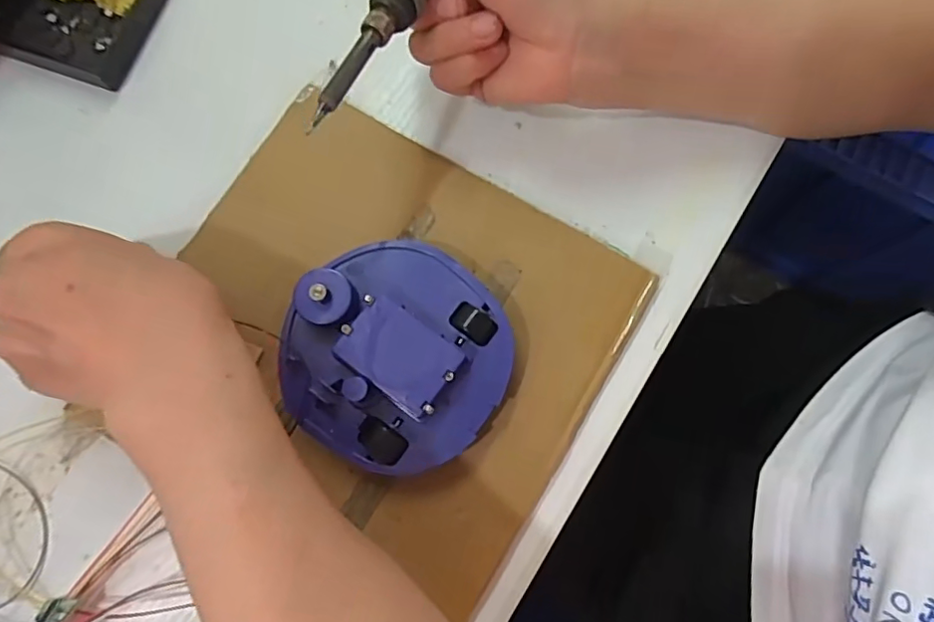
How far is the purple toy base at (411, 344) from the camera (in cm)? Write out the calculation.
Opposite edges: (397, 239), (396, 478)
Actual size: about 11.6 cm
Size in pixels = sqrt((397 - 396)^2 + (478 - 239)^2) = 239 px
Focal length: about 560 px
Depth = focal length * actual size / size in pixels = 560 * 11.6 / 239 = 27.2 cm
